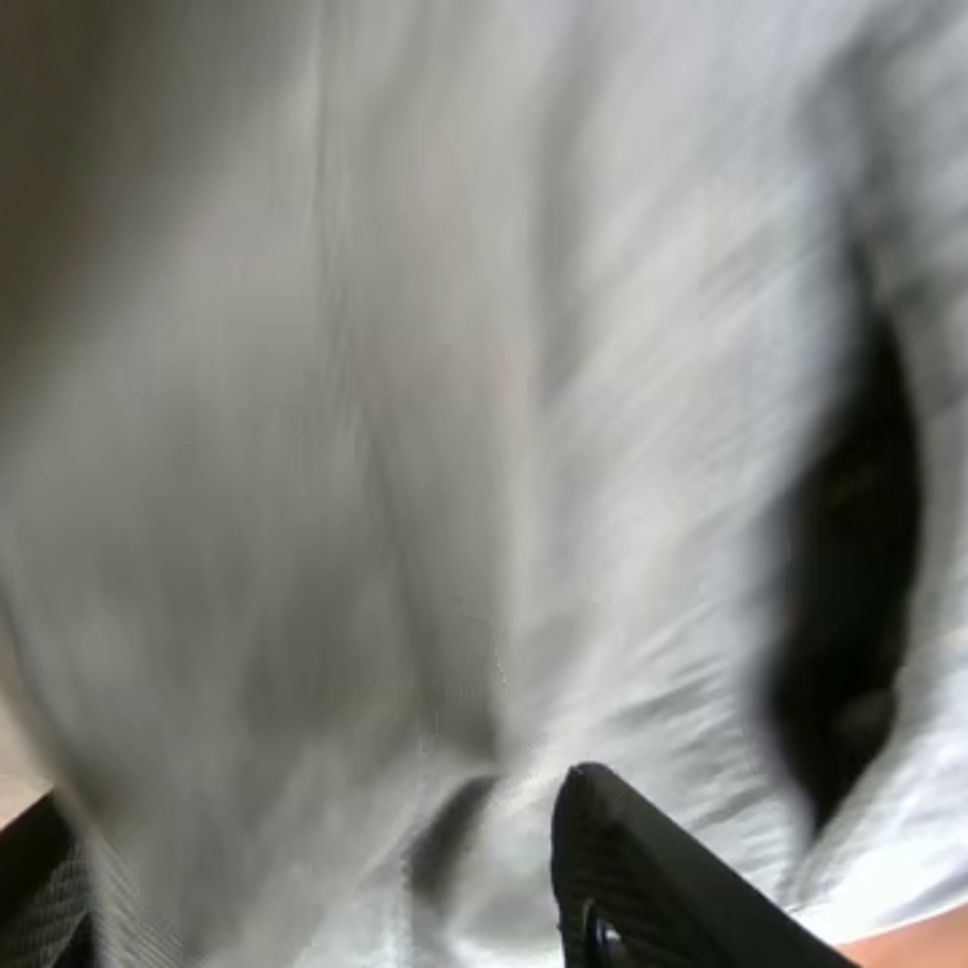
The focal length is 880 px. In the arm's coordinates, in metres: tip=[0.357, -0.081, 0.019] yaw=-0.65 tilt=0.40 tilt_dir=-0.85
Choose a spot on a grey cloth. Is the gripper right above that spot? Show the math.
Grey cloth: at (340, 294)
Spot straight below the gripper: (277, 650)
Offset right in the picture: about 0.009 m
Offset up in the picture: about 0.047 m
Picture right, in the arm's axes = (cos(yaw), sin(yaw)) = (cos(-0.65), sin(-0.65)) = (0.796, -0.605)
Picture up, in the arm's axes = (-sin(yaw), cos(yaw)) = (0.605, 0.796)
Move = offset right * picture right + offset up * picture up = 0.009 * (0.796, -0.605) + 0.047 * (0.605, 0.796) = (0.036, 0.032) m
Target = tip + move = (0.357, -0.081) + (0.036, 0.032) = (0.393, -0.049) m
Distance to move = sqrt(0.036^2 + 0.032^2) = 0.048 m
Lined up (within 0.02 m)? 0.048 >= 0.02, so no
